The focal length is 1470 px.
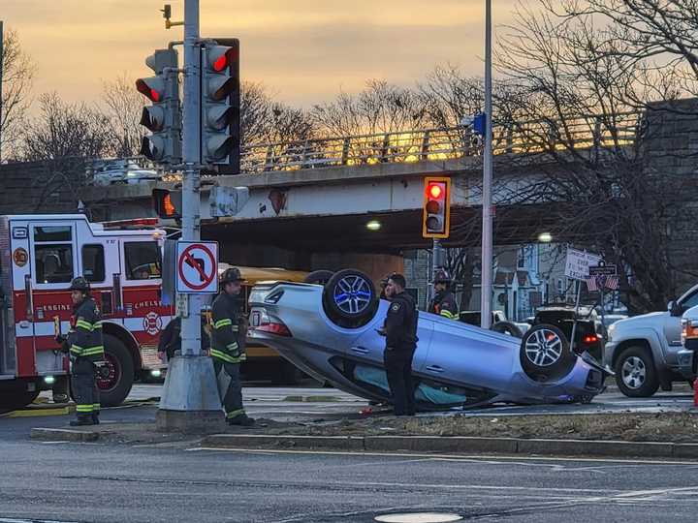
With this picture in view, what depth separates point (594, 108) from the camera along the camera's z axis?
34469 millimetres

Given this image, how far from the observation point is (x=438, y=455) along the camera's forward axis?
13.4 metres

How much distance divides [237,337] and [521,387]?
3.59 m

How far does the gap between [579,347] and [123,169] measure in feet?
79.3

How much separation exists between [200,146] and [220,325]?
7.15 ft

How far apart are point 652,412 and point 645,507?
687cm

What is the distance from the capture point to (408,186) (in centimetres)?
4269

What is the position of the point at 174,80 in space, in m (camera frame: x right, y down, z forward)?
(-1.87, -1.94, 15.78)

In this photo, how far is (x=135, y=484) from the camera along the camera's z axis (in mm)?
11344

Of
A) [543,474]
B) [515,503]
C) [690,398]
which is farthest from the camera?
[690,398]

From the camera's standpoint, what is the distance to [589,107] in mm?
34500

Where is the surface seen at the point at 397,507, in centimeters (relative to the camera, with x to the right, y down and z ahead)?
(32, 159, 951)

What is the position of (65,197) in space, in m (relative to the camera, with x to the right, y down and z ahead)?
(-9.75, -2.22, 50.66)

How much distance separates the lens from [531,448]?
43.6 ft

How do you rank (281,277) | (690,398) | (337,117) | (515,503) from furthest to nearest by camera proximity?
(337,117) > (281,277) > (690,398) > (515,503)

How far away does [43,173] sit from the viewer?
5200 centimetres

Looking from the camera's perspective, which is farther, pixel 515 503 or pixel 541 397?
pixel 541 397

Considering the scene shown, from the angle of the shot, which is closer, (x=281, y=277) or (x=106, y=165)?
(x=281, y=277)

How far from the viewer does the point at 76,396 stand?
58.0 feet

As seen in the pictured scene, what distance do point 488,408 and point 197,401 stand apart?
4.12m

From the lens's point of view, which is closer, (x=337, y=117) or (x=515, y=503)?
(x=515, y=503)

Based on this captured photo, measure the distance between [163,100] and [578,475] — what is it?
6714 millimetres

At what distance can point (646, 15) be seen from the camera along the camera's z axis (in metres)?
28.7
